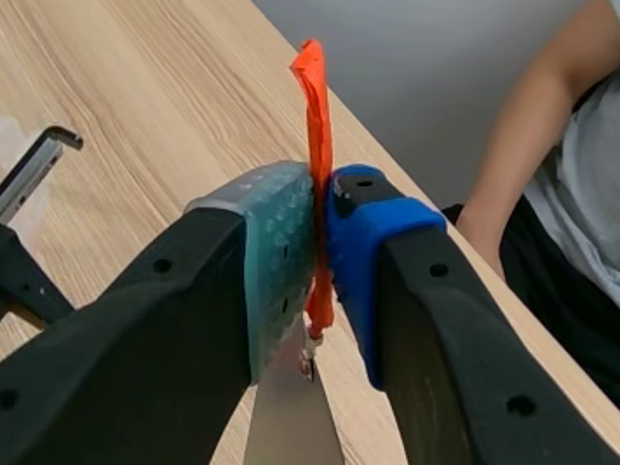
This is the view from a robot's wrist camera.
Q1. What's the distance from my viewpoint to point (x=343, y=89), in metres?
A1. Approximately 1.087 m.

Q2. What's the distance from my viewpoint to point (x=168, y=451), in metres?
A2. Approximately 0.091 m.

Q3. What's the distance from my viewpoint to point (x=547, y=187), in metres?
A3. Approximately 0.819 m.

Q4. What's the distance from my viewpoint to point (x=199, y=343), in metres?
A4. Approximately 0.094 m.

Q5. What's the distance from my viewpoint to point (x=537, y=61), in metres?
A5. Approximately 0.775 m.

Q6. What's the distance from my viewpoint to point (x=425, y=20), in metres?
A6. Approximately 0.966 m.

